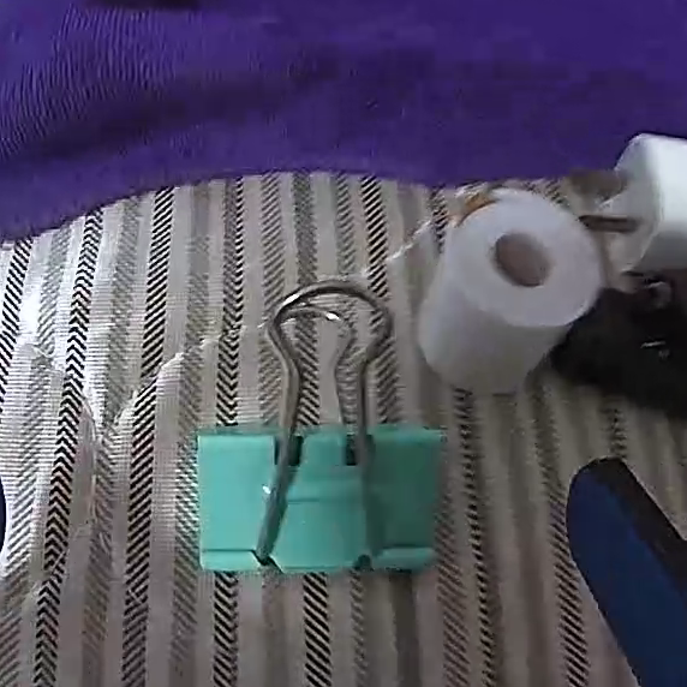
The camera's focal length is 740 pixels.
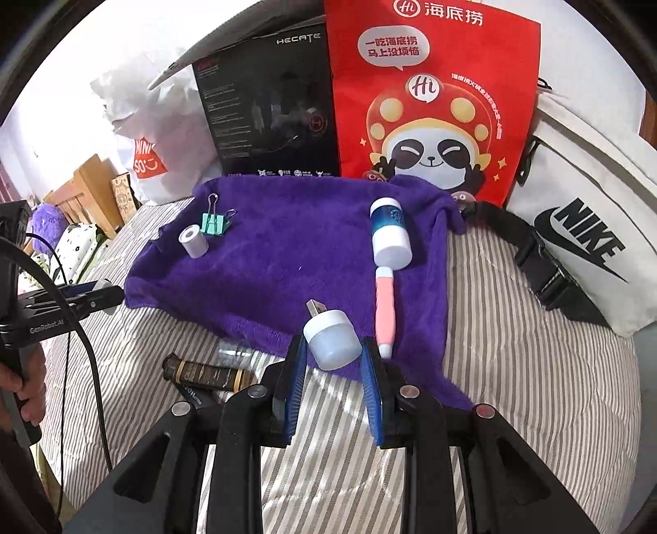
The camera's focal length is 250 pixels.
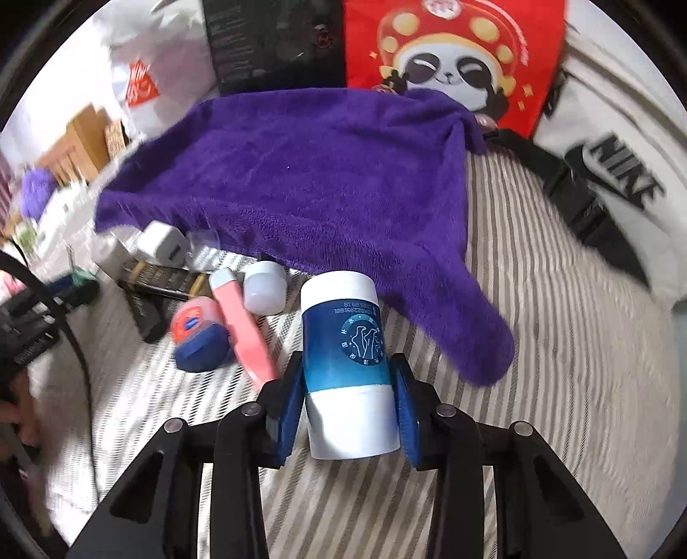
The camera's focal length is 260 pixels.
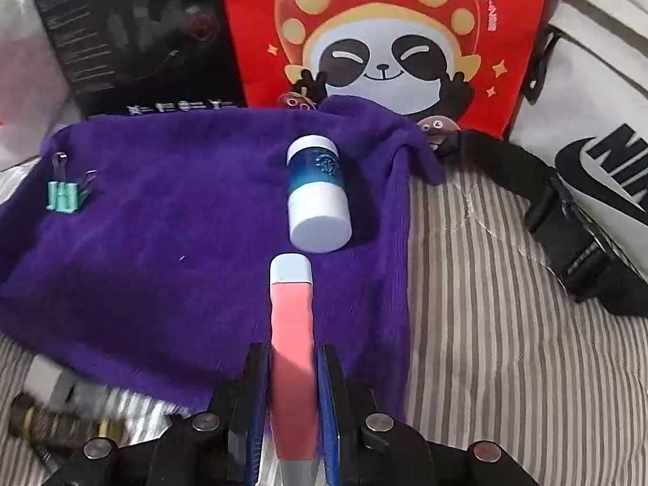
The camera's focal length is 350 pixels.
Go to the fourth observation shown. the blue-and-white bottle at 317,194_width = 34 mm.
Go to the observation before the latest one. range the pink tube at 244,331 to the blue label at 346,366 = 64 mm.
